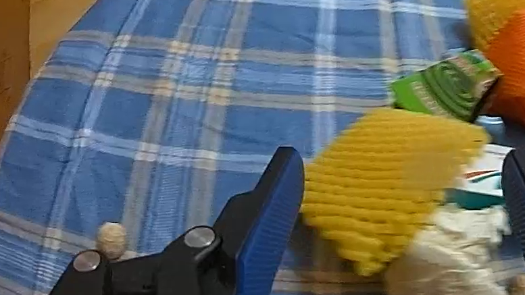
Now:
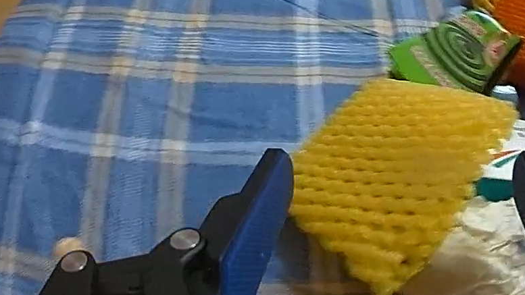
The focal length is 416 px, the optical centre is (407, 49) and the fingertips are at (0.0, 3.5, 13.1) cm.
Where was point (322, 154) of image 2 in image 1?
[328, 166]
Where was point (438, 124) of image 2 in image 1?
[423, 144]
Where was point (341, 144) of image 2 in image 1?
[343, 158]
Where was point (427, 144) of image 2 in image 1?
[412, 159]
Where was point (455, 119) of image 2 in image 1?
[438, 142]
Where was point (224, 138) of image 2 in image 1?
[250, 151]
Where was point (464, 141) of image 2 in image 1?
[443, 158]
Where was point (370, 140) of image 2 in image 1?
[366, 155]
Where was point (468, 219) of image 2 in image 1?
[440, 220]
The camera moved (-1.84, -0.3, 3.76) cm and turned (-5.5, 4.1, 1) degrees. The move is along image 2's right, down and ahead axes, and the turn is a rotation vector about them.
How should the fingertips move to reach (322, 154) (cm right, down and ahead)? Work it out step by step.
Match in image 1: (328, 166)
Lens distortion: small
With the camera's turn undone = (328, 166) rotated by (5.5, -4.1, -1) degrees = (301, 127)
Parallax in y = 127 - 154 = -27 px
Pixels from centre = 127 - 49 = 78 px
Depth = (focal length * move down - pixels from centre * move ahead) / parallax = (416 * (-0.3) - 78 * 3.76) / (-27) = (-124.8 - 293.28) / (-27) = -418.08 / (-27) = 15.5 cm
Right of the camera ≈ -3.3 cm
Down from the camera ≈ 4.1 cm
Offset = (right, down, depth) - fingertips = (-3.3, 4.1, 15.5) - (0.0, 3.5, 13.1) = (-3.3, 0.6, 2.4) cm
Would closing now pinch that exact spot? no
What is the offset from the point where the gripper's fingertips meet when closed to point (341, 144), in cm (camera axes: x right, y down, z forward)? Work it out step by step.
Match in image 1: (343, 158)
Lens distortion: small
With the camera's turn undone = (343, 158) rotated by (5.5, -4.1, -1) degrees = (315, 119)
Parallax in x = 315 - 341 = -26 px
Pixels from centre = 315 - 407 = -92 px
Depth = (focal length * move right - pixels from centre * move ahead) / parallax = (416 * (-1.84) - (-92) * 3.76) / (-26) = (-765.44 - (-345.92)) / (-26) = -419.52 / (-26) = 16.1 cm
Right of the camera = (x - centre x) * depth / focal length = (341 - 407) * 16.1 / 416 = -2.6 cm
Down from the camera = (y - centre y) * depth / focal length = (144 - 49) * 16.1 / 416 = 3.7 cm
Offset = (right, down, depth) - fingertips = (-2.6, 3.7, 16.1) - (0.0, 3.5, 13.1) = (-2.6, 0.2, 3.0) cm
Would closing now pinch that exact spot? no
